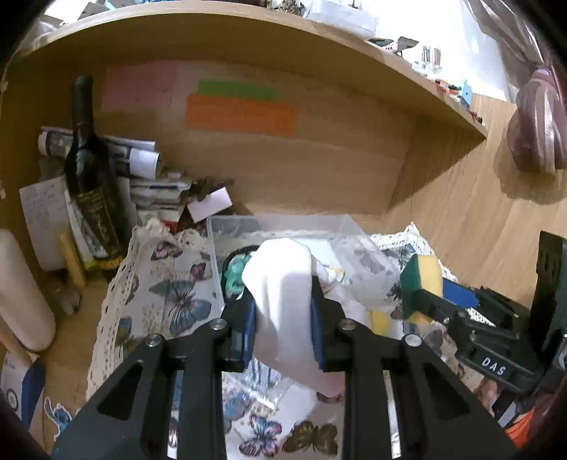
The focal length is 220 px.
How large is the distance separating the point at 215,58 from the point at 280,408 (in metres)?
0.48

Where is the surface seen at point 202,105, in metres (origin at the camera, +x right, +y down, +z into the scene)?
(-0.142, -0.216, 0.318)

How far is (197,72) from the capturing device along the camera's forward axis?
28.1cm

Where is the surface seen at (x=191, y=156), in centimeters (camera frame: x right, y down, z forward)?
(-16.9, -13.4, 36.1)

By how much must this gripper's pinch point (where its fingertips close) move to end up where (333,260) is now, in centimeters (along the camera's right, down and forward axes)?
(8.3, 1.8, 22.6)

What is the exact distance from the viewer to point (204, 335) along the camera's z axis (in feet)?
0.23

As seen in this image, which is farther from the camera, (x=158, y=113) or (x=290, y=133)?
(x=290, y=133)

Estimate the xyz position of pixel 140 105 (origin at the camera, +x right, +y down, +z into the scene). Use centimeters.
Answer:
(-25.2, -21.8, 27.7)

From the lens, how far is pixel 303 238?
1.279 feet

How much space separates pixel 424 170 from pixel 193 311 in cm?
55.3

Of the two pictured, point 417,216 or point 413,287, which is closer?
point 413,287

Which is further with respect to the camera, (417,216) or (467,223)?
(417,216)

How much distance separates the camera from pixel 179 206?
11.94 inches

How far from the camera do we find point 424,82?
0.18 metres

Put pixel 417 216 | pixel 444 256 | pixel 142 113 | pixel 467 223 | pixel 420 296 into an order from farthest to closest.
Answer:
pixel 417 216, pixel 444 256, pixel 467 223, pixel 142 113, pixel 420 296

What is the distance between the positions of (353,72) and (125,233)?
38.0 centimetres

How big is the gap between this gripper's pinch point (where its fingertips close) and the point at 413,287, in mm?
126

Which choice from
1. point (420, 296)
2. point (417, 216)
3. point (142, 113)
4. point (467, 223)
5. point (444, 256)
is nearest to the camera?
point (420, 296)

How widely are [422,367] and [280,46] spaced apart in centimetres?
29.3

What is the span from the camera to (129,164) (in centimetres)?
22.6

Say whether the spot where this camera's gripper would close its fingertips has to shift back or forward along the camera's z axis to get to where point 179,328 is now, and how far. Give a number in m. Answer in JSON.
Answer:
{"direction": "forward", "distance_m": 0.094}

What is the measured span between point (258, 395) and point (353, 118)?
0.50 m

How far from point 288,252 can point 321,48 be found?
0.22 m

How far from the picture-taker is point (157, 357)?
0.06 m

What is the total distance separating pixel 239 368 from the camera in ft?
0.22

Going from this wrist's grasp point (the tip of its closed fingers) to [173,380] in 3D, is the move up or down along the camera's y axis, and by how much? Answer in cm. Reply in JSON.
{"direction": "down", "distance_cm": 2.3}

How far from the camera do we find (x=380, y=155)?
0.47m
